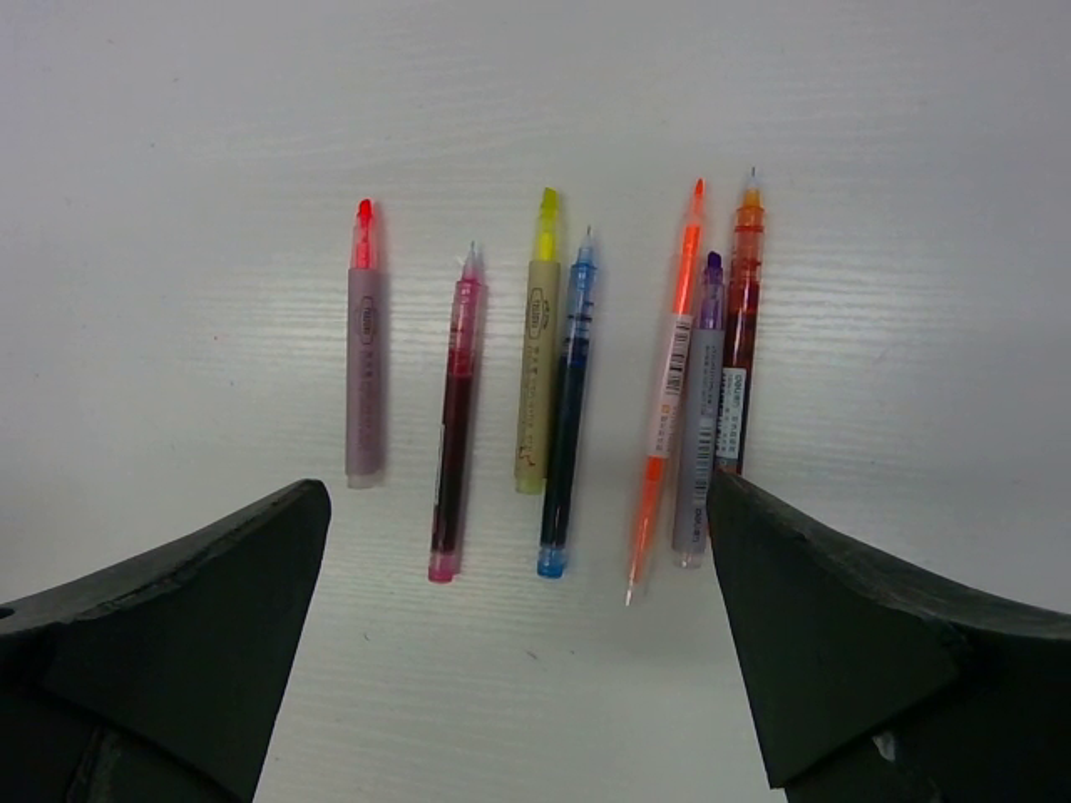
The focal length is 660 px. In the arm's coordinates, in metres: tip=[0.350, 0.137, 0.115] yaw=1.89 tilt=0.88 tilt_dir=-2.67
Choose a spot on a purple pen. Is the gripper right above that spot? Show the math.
Purple pen: pixel (365, 450)
Going straight down, the gripper lands at: (569, 460)
Error right in the picture ~ -0.077 m
Error up in the picture ~ 0.003 m
Picture right, in the arm's axes = (cos(yaw), sin(yaw)) = (cos(1.89), sin(1.89)) = (-0.314, 0.949)
Picture up, in the arm's axes = (-sin(yaw), cos(yaw)) = (-0.949, -0.314)
Move = error right * picture right + error up * picture up = -0.077 * (-0.314, 0.949) + 0.003 * (-0.949, -0.314) = (0.021, -0.074) m
New position = tip + move = (0.350, 0.137) + (0.021, -0.074) = (0.371, 0.063) m
Length of the move = sqrt(0.021**2 + (-0.074)**2) = 0.077 m
Lined up (within 0.02 m)? 0.077 >= 0.02, so no
